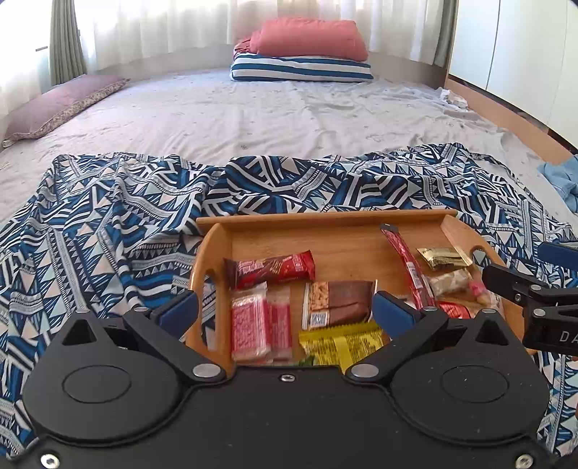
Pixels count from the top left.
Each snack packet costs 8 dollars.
Estimate the true distance between the brown peanut bar at (x=340, y=301) and the long red stick at (x=408, y=267). Roughly is fine. Use a full sentence. Answer: The long red stick at (x=408, y=267) lies at a distance from the brown peanut bar at (x=340, y=301) of about 9 cm.
In this picture, how far from the camera is the wooden tray at (x=325, y=220)? Roughly is fine. Use a full sentence. Answer: The wooden tray at (x=325, y=220) appears at a camera distance of 33 cm.
Of the brown peanut bar at (x=340, y=301) and the yellow packet at (x=343, y=343), which has the smaller depth? Use a full sentence. Answer: In the depth comparison of the brown peanut bar at (x=340, y=301) and the yellow packet at (x=343, y=343), the closer one is the yellow packet.
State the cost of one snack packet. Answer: 8 dollars
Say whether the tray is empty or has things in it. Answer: has things in it
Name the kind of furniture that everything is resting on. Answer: a bed
What's the camera's distance to the grey sheet at (x=253, y=119)? Roughly is fine. Use a full sentence. Answer: The grey sheet at (x=253, y=119) lies at roughly 64 cm from the camera.
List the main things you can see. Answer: wooden tray, wrapped snacks, patterned cloth, pillows, curtains, black gripper
